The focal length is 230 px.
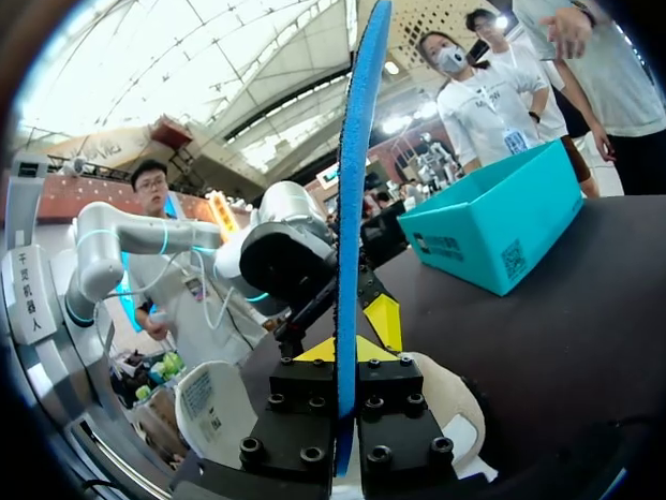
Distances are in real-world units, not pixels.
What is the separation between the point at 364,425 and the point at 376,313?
0.340 feet

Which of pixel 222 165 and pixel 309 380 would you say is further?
pixel 222 165

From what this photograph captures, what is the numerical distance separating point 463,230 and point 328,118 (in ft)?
24.617

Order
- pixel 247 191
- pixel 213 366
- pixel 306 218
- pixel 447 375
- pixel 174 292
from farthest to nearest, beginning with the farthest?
pixel 247 191 → pixel 174 292 → pixel 306 218 → pixel 213 366 → pixel 447 375

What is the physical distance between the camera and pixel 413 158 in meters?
6.333

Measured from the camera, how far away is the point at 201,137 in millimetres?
4724

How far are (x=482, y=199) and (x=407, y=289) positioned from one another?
12.00 inches

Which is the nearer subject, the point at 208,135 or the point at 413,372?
the point at 413,372

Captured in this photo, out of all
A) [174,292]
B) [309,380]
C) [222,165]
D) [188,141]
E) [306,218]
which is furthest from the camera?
[222,165]

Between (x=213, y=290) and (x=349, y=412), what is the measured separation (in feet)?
2.974

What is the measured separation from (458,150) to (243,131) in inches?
259.87

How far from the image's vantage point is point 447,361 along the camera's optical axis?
21.8 cm

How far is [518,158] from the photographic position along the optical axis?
1.136 ft

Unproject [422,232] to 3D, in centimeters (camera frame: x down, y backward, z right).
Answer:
(-3.8, -45.1, 18.7)

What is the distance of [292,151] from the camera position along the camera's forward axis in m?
6.919

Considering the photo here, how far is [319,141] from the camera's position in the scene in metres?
6.820

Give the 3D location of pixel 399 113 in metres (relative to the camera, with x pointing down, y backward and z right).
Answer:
(-4.332, -5.957, 2.020)

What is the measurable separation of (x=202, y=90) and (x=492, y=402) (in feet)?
20.817

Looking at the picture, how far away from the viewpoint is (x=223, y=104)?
14.872 feet

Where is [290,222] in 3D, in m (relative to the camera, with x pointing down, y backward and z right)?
(-0.035, -0.287, -0.055)

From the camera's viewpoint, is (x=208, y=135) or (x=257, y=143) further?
(x=257, y=143)

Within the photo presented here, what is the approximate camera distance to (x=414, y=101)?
18.293 feet

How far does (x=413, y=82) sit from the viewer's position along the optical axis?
5205 mm
